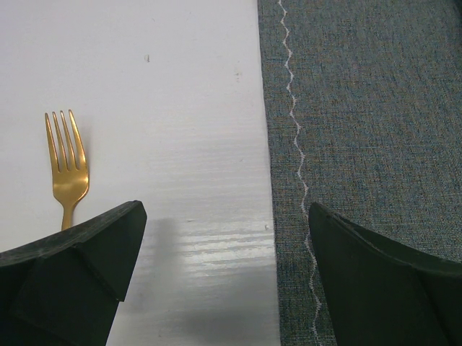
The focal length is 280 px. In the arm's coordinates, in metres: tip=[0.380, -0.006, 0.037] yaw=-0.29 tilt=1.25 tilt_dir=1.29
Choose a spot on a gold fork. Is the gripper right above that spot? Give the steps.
Gold fork: at (71, 179)
Spot straight below the gripper: (228, 219)
Error right in the image ≈ -0.105 m
Error up in the image ≈ 0.024 m
Image right, in the arm's axes = (cos(yaw), sin(yaw)) = (cos(-0.29), sin(-0.29)) = (0.958, -0.286)
Image up, in the arm's axes = (-sin(yaw), cos(yaw)) = (0.286, 0.958)
Move = error right * image right + error up * image up = -0.105 * (0.958, -0.286) + 0.024 * (0.286, 0.958) = (-0.094, 0.053) m
New position = tip + move = (0.380, -0.006) + (-0.094, 0.053) = (0.286, 0.047) m
Length of the move = sqrt((-0.094)^2 + 0.053^2) = 0.108 m
Lined up (within 0.02 m)? 0.108 >= 0.02, so no
